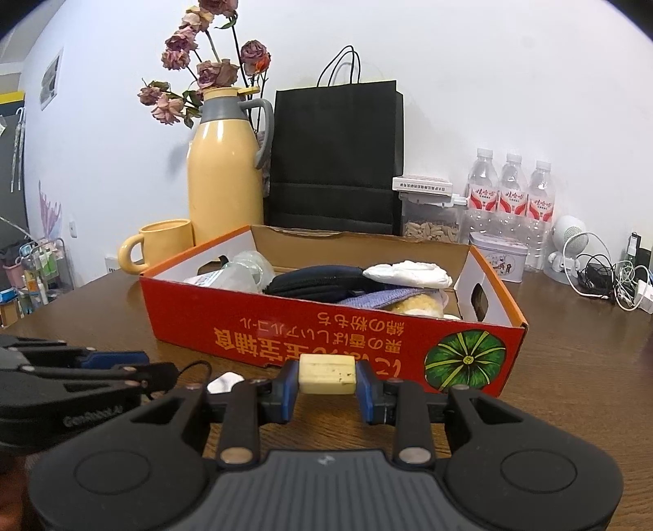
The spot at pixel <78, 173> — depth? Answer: 100.6 centimeters
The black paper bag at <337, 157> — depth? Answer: 51.9 centimeters
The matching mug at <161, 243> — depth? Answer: 43.5 centimeters
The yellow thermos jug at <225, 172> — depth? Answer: 45.2 centimeters
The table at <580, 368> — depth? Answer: 23.2 centimeters
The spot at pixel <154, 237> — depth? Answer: 42.7 centimeters
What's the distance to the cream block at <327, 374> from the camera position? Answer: 13.3 centimeters
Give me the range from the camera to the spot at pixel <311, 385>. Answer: 12.9 centimeters
